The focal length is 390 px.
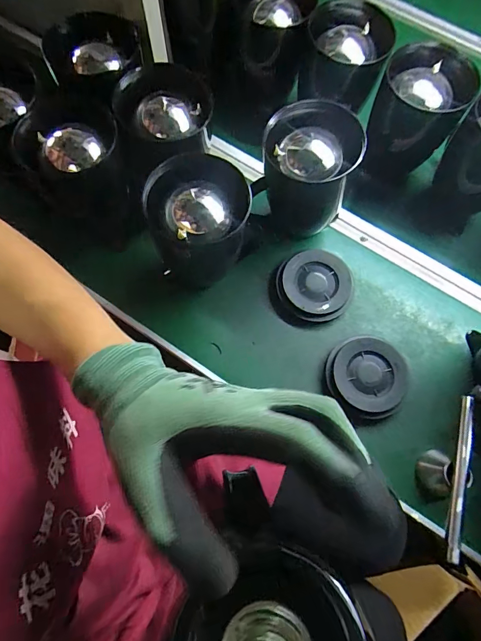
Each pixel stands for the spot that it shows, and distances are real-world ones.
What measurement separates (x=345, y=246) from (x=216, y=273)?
0.225m

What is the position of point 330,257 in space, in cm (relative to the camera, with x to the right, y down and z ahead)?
(14.5, -10.2, 62.6)

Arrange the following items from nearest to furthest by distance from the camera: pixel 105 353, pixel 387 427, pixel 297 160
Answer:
pixel 105 353, pixel 297 160, pixel 387 427

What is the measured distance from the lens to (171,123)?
1.762ft

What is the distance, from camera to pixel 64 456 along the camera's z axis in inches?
11.50

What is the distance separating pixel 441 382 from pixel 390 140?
1.286ft

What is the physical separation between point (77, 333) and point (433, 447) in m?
0.525

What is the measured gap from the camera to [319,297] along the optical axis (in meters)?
0.610

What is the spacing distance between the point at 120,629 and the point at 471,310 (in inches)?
25.19

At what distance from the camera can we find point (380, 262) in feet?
2.167

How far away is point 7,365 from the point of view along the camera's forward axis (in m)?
0.265

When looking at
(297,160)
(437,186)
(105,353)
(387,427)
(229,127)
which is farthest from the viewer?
(229,127)

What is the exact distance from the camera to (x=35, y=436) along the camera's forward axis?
0.856 ft

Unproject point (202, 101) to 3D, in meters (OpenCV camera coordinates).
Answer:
(-0.054, -0.311, 0.550)

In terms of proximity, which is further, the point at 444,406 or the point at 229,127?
the point at 229,127

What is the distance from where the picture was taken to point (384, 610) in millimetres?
461

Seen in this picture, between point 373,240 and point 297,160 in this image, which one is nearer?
point 297,160

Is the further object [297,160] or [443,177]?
[443,177]

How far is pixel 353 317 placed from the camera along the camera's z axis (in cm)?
61.9

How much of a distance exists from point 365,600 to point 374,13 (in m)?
0.803

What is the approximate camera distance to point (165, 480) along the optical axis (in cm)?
17.9

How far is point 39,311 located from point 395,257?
0.581 meters

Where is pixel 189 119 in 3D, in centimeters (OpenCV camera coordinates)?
(-7.2, -28.2, 54.1)
